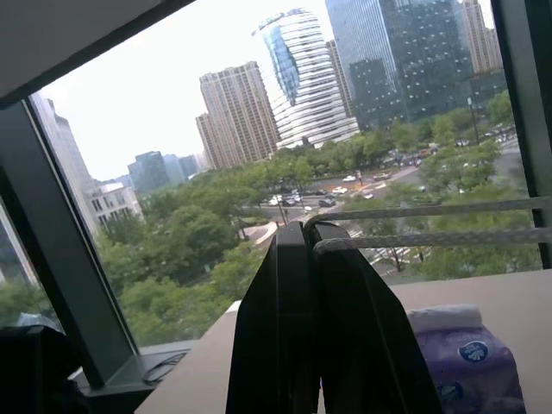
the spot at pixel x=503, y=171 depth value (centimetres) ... 80.6
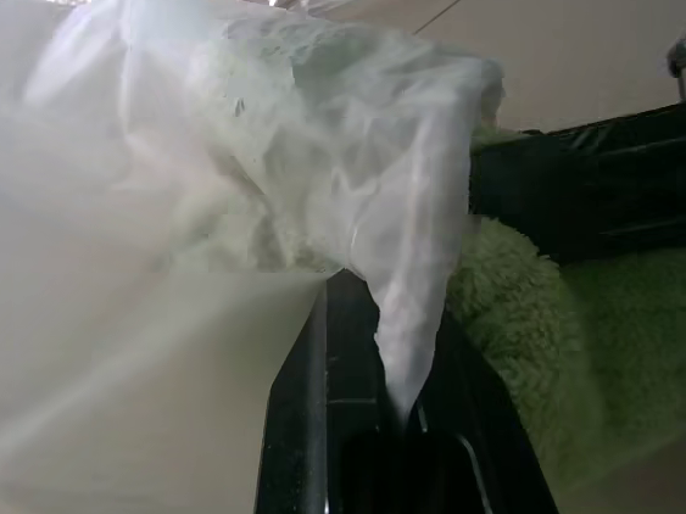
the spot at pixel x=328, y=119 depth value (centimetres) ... 8.1
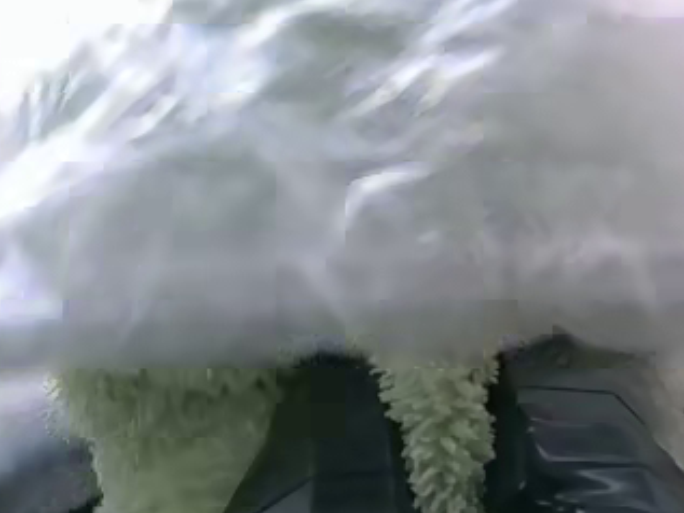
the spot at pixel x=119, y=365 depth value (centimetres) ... 8.0
